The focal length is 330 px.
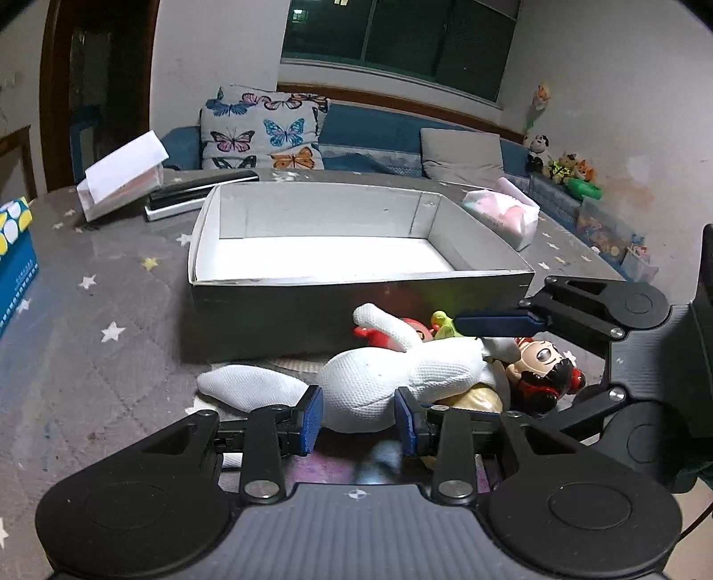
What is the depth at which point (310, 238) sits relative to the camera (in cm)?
37.9

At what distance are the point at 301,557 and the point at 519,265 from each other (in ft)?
1.006

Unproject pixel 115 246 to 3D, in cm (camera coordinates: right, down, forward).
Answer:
(-29.6, -8.2, 31.6)

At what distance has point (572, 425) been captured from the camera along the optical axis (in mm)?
119

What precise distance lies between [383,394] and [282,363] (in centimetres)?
11.3

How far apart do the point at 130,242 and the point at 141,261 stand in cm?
5.5

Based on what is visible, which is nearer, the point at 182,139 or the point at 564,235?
the point at 564,235

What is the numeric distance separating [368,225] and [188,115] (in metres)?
1.879

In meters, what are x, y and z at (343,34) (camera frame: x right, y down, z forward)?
(-0.125, -2.216, 1.919)

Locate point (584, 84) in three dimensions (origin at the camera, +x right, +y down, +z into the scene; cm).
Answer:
(169.4, -172.6, 157.9)

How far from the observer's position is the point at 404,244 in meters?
0.414

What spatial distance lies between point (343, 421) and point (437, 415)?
0.197 ft

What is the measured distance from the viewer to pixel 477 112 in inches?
96.53

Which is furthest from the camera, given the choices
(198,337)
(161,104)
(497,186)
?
(161,104)

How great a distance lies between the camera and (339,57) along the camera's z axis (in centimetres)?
205.3

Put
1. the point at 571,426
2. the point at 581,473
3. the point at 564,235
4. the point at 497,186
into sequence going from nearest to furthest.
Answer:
the point at 581,473 → the point at 571,426 → the point at 497,186 → the point at 564,235

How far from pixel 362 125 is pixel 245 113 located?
0.716 metres

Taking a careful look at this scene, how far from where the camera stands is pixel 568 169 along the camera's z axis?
192.5 cm

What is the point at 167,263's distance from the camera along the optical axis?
12.09 inches

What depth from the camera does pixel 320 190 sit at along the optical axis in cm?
35.4

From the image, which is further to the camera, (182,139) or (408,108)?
(408,108)

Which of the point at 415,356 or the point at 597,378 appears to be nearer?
the point at 415,356

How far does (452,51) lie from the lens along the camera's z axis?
2.161 m
